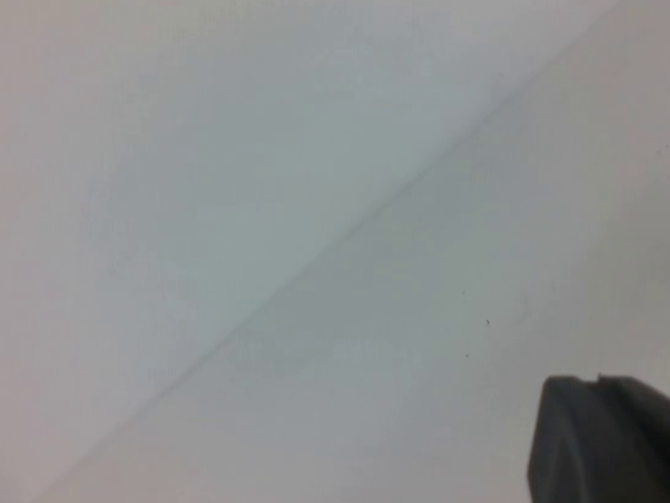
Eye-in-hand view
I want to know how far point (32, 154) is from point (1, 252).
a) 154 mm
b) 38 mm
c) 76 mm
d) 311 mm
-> c)
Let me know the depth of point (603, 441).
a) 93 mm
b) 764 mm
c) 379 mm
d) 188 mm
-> a)
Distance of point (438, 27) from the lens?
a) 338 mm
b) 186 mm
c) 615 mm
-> c)
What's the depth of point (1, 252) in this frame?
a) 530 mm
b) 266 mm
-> a)
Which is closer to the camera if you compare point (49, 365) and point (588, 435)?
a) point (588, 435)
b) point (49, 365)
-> a)
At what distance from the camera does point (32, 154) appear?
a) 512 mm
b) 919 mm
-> a)
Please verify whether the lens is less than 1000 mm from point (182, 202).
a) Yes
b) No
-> a)
